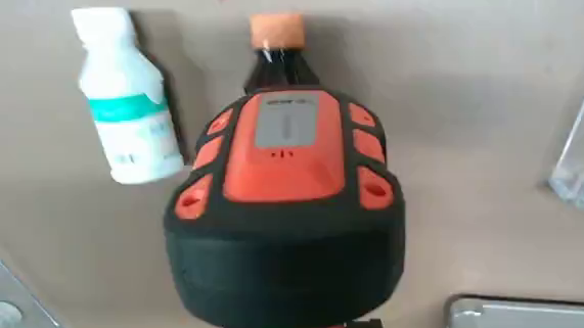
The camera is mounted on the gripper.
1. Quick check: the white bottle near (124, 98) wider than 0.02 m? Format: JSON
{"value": true}
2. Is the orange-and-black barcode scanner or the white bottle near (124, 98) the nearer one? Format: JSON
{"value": "orange-and-black barcode scanner"}
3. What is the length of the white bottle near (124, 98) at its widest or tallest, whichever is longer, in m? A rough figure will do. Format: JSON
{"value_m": 0.10}
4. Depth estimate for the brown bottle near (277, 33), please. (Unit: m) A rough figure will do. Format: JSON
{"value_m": 0.20}
